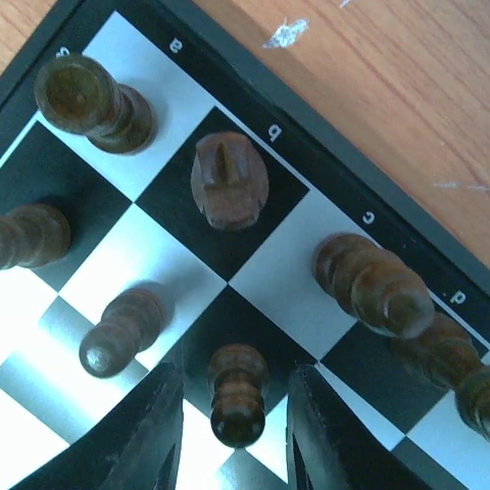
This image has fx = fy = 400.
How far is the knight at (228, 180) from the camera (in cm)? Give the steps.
Real size ≈ 1.6 cm
Opposite edges: (221, 133), (237, 229)
Size in pixels = √((237 - 221)² + (229 - 133)²) = 97 px
Depth = focal length · real size / size in pixels = 400 · 1.6 / 97 = 6.6 cm
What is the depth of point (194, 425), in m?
0.107
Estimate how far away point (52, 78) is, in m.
0.068
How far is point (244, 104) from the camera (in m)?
0.097
